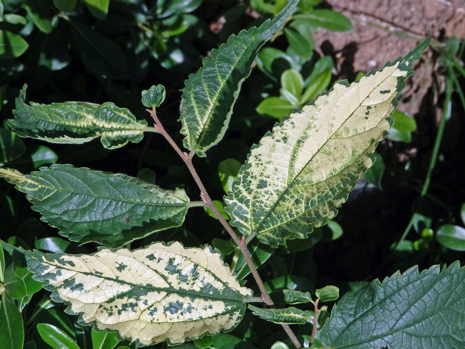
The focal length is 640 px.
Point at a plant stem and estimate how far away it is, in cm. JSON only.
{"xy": [221, 221], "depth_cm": 27.3}
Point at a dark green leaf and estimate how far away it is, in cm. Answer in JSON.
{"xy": [103, 194], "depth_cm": 26.9}
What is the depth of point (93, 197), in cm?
26.9
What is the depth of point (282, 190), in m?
0.270
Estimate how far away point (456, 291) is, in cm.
27.1
